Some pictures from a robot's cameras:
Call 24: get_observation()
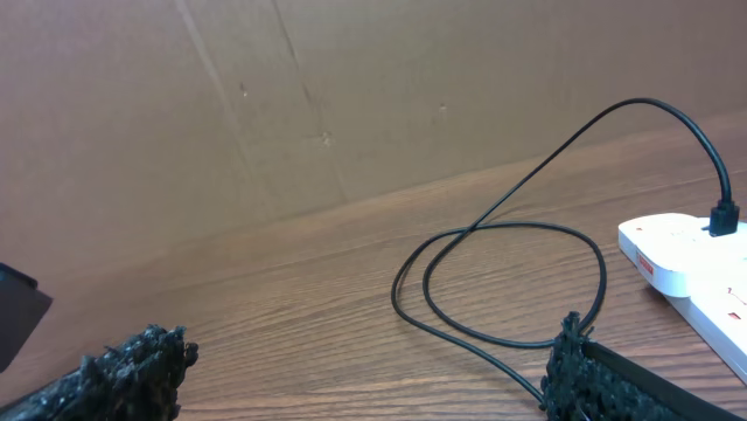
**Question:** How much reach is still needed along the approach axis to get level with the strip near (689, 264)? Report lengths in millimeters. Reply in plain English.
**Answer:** 145 mm in the pointing direction.

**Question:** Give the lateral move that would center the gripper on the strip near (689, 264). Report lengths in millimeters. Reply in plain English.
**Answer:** About 215 mm to the right, I think.

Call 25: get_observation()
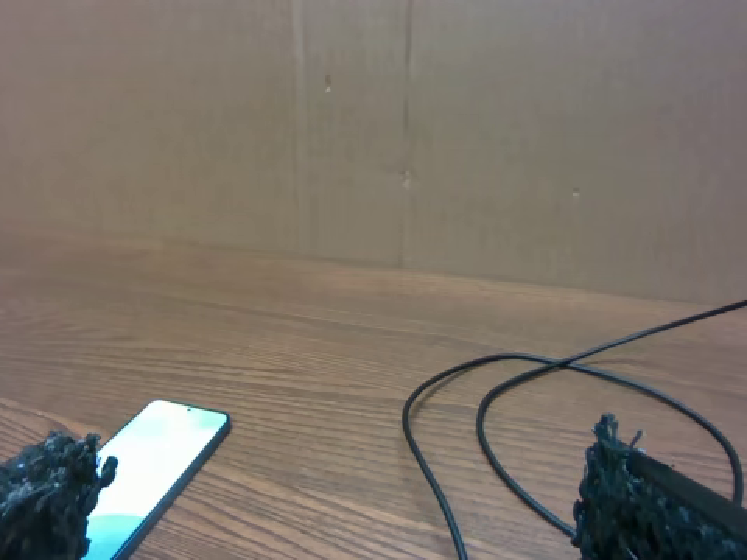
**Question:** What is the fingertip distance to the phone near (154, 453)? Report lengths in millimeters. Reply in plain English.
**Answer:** The gap is 304 mm.

